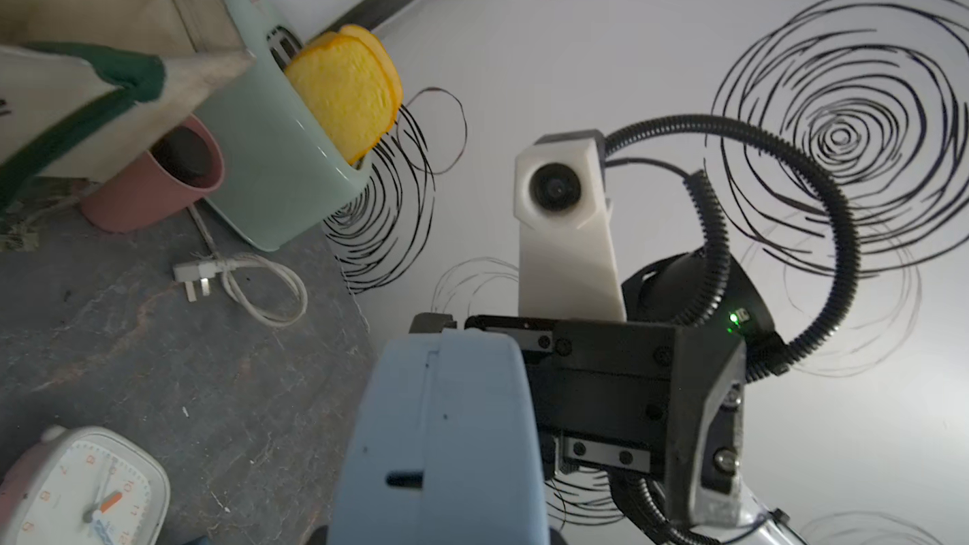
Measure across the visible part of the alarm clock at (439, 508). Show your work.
True span ≈ 3.8 cm
Edge pixels: (333, 508), (545, 508)
Span in the image = 545 - 333 = 212 px
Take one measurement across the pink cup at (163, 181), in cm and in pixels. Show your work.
True span ≈ 11.9 cm
Edge pixels: (100, 228), (217, 143)
Span in the image = √((217 - 100)² + (228 - 143)²) = 145 px
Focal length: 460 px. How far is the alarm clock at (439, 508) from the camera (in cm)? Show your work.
Distance = focal length · true span / span in the image = 460 · 3.8 / 212 = 8.2 cm
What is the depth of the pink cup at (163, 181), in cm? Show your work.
Distance = focal length · true span / span in the image = 460 · 11.9 / 145 = 37.8 cm
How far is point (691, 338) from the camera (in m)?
0.172
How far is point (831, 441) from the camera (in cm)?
60.5
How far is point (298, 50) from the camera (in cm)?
50.6
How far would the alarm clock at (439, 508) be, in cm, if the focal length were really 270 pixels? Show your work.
Distance = focal length · true span / span in the image = 270 · 3.8 / 212 = 4.8 cm
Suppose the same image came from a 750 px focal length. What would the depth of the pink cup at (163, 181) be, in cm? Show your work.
Distance = focal length · true span / span in the image = 750 · 11.9 / 145 = 61.6 cm
